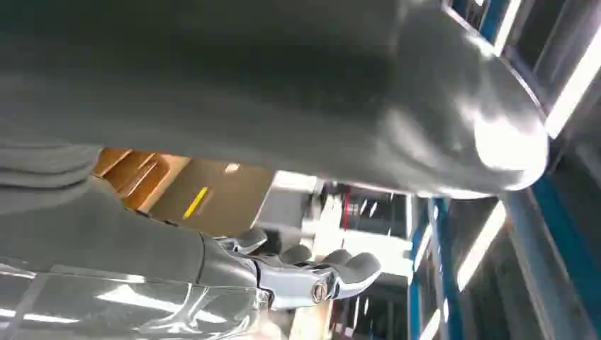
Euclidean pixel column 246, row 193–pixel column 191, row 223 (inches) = 4
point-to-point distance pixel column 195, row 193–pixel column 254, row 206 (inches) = 6
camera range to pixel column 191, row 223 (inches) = 20
